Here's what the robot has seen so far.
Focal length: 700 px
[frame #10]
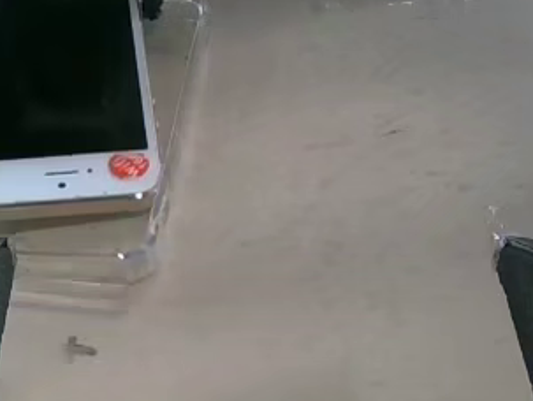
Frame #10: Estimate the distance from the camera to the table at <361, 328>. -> 16.5 cm
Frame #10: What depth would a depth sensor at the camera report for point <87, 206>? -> 18.1 cm
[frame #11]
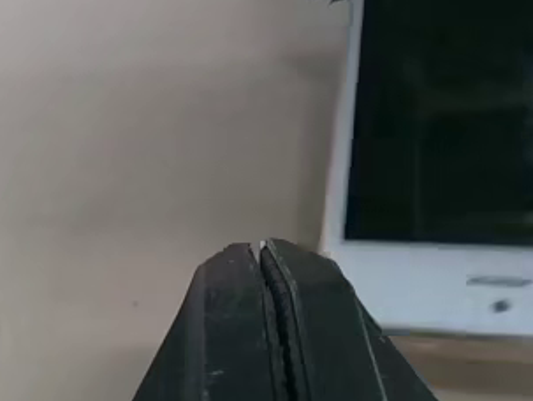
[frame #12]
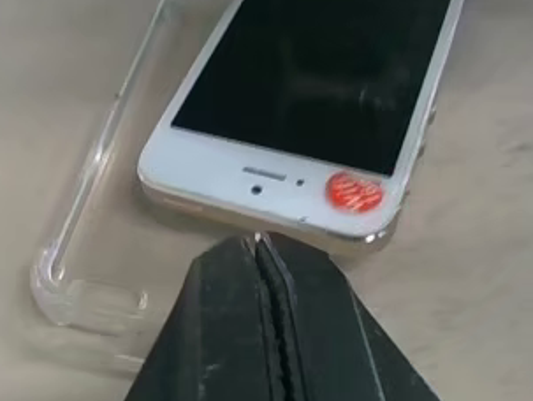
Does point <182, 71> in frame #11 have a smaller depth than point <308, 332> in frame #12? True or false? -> false
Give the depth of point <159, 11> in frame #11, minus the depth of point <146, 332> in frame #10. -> 6.0 cm
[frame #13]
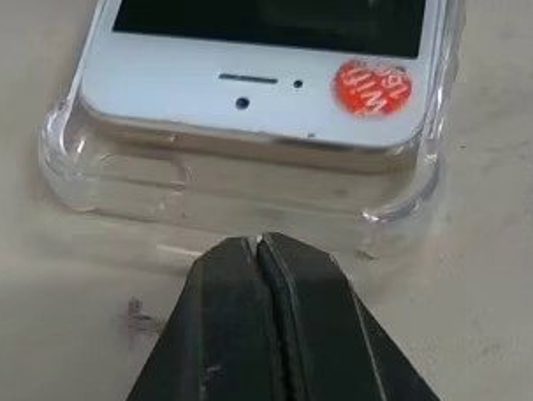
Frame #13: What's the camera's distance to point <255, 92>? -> 10.9 cm
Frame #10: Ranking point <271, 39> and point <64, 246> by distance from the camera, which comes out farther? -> point <271, 39>
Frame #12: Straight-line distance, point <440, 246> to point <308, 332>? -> 8.6 cm
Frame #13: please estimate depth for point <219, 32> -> 11.4 cm
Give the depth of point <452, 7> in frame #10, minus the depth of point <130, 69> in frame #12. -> 6.5 cm
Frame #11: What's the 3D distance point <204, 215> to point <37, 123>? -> 6.4 cm
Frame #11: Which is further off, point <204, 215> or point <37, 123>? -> point <37, 123>
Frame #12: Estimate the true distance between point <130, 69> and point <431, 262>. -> 8.9 cm
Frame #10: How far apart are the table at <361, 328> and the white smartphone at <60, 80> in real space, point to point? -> 11.4 cm
